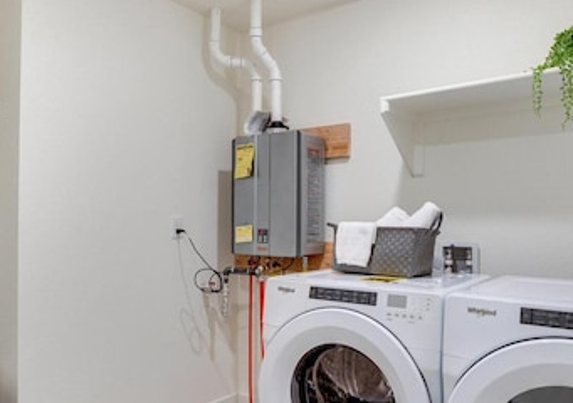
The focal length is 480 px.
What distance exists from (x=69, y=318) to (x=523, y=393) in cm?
176

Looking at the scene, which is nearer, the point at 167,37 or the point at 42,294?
the point at 42,294

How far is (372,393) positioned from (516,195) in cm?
108

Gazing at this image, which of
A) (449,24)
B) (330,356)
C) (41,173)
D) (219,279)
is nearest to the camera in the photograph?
(330,356)

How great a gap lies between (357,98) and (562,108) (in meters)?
0.93

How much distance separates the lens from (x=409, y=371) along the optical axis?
138cm

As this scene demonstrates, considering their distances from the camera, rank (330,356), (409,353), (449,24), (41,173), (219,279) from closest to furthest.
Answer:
(409,353) < (330,356) < (41,173) < (449,24) < (219,279)

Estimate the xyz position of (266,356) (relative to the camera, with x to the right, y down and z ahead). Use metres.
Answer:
(-0.07, 0.55, 1.64)

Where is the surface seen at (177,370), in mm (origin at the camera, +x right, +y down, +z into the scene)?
(-604, 934, 2541)

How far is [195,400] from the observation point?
8.67 ft

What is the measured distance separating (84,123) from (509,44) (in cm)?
190

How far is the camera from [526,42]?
2180 millimetres

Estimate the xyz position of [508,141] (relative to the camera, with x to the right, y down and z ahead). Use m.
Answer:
(0.94, -0.24, 2.17)

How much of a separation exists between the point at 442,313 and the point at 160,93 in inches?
72.6

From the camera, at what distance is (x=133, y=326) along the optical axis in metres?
2.32

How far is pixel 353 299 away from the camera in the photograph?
5.01 ft

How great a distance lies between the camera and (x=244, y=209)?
8.43 ft

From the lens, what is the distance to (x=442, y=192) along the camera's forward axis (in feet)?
7.54

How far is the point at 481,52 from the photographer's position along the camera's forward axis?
7.48 ft

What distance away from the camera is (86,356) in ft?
6.86

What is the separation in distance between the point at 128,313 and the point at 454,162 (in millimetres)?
1704

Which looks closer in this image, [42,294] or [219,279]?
[42,294]
